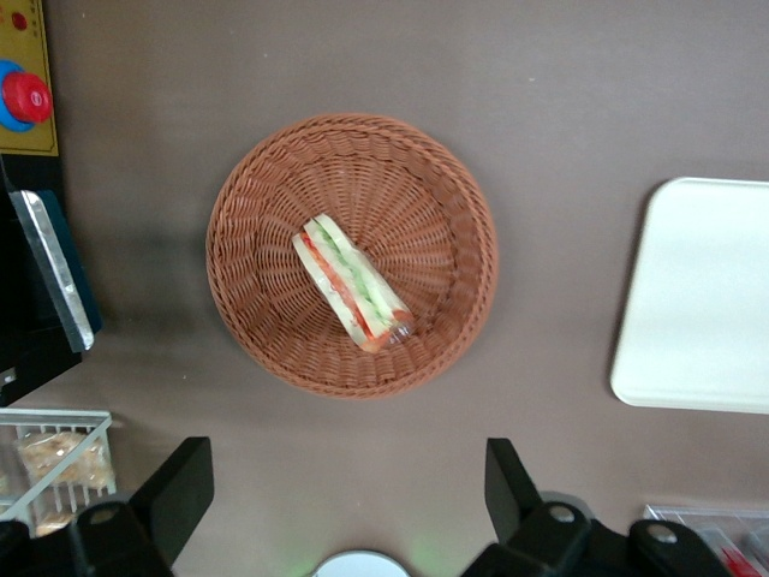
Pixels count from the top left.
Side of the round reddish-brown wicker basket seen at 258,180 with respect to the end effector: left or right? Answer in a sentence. With respect to the fingers, the round reddish-brown wicker basket seen at 258,180 is located on the left.
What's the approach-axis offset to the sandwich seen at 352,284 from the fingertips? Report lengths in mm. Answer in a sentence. Along where the gripper points, the separation between its tips and the sandwich seen at 352,284 is 277mm.
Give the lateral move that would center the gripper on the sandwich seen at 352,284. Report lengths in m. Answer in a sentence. To line the gripper up with the sandwich seen at 352,284, it needs to move 0.019m to the left.
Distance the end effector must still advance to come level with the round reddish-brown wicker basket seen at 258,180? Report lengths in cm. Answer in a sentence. Looking down the gripper's axis, the fingertips are behind the round reddish-brown wicker basket seen at 258,180 by 32.3cm.
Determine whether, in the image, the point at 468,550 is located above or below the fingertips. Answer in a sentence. The point at 468,550 appears below the fingertips in the image.
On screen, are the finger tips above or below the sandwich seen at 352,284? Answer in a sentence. In the 2D image, the finger tips are below the sandwich seen at 352,284.
